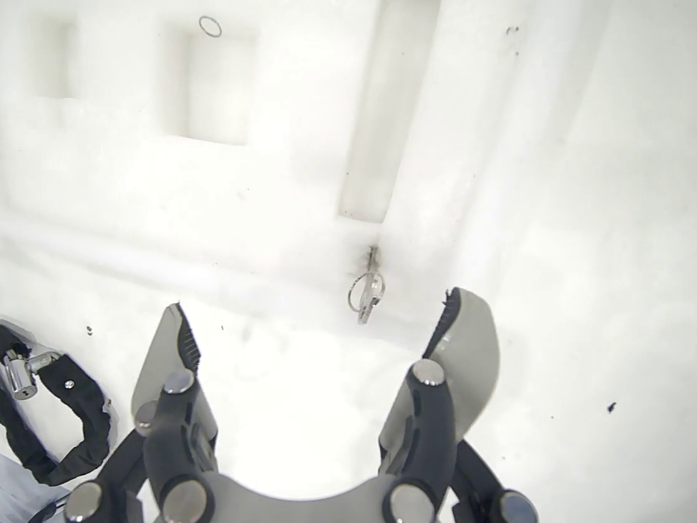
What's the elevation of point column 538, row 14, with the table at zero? 3.6 cm
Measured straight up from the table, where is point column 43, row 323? 0.0 cm
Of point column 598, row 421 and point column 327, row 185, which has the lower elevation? point column 598, row 421
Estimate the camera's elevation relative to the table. 18.1 cm
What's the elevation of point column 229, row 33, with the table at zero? 3.0 cm
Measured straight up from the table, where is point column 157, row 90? 3.1 cm
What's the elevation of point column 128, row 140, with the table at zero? 3.2 cm
